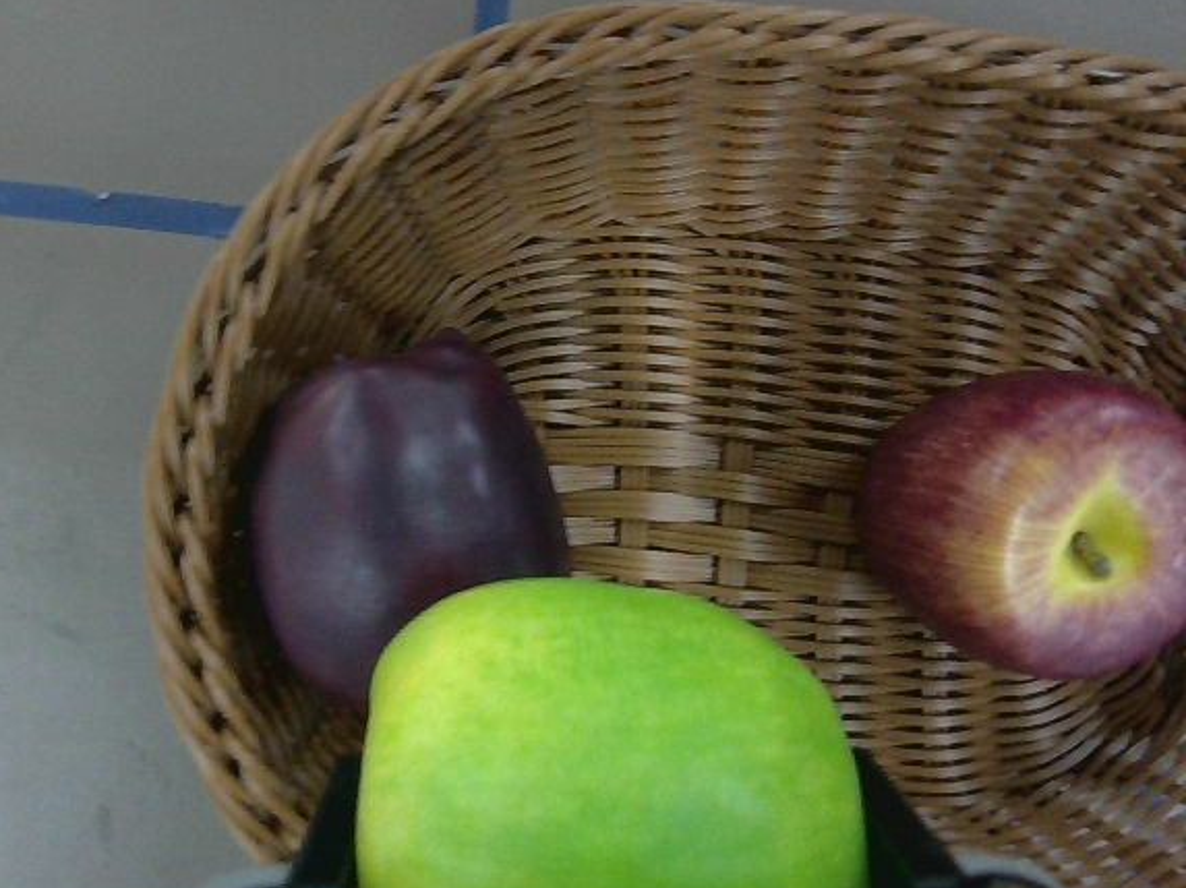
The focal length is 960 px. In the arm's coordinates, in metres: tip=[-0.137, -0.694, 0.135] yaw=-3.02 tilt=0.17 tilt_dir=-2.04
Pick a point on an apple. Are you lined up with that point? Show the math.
Apple: at (603, 762)
Going straight down, the gripper lands at: (598, 793)
Offset right in the image ≈ -0.004 m
Offset up in the image ≈ 0.015 m
Image right, in the arm's axes = (cos(yaw), sin(yaw)) = (cos(-3.02), sin(-3.02)) = (-0.993, -0.121)
Image up, in the arm's axes = (-sin(yaw), cos(yaw)) = (0.121, -0.993)
Move = offset right × image right + offset up × image up = -0.004 × (-0.993, -0.121) + 0.015 × (0.121, -0.993) = (0.006, -0.014) m
Target = tip + move = (-0.137, -0.694) + (0.006, -0.014) = (-0.131, -0.708) m
Distance to move = √(0.006² + (-0.014)²) = 0.015 m
Lined up (within 0.02 m)? 0.015 < 0.02, so yes
